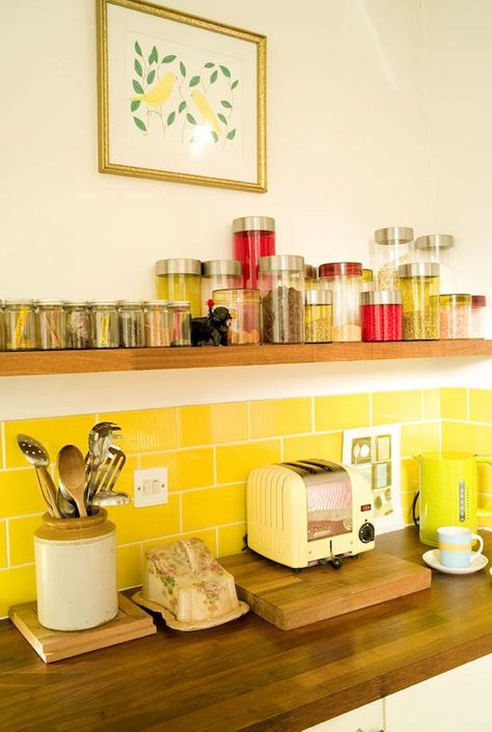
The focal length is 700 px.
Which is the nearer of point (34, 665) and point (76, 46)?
point (34, 665)

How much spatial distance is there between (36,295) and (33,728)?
878mm

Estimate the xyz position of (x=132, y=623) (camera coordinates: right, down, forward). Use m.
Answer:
(-0.24, 0.54, 1.48)

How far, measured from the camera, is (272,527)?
1.77m

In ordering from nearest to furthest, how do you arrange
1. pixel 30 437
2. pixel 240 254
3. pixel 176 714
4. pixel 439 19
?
pixel 176 714
pixel 30 437
pixel 240 254
pixel 439 19

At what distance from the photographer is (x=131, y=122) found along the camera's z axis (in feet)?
5.56

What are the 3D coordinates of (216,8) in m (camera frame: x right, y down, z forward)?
(-0.08, -0.93, 1.83)

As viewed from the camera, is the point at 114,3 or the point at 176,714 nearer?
the point at 176,714

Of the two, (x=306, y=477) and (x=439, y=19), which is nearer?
(x=306, y=477)

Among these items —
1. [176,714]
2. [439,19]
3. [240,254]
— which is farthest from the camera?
[439,19]

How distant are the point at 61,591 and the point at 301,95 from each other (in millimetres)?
1455

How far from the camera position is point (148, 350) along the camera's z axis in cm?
142

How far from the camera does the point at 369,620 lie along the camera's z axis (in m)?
1.55

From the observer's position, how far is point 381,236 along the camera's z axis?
2039mm

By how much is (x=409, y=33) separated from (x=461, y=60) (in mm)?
194

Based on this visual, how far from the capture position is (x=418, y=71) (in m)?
2.24

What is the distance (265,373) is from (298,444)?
9.3 inches

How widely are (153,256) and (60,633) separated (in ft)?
2.91

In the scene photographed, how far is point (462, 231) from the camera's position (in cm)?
218

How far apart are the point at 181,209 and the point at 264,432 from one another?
640 millimetres

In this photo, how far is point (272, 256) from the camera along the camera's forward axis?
1671 millimetres

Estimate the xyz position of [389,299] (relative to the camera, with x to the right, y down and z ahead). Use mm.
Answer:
(374, -173, 1824)

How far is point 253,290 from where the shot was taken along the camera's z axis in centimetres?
162
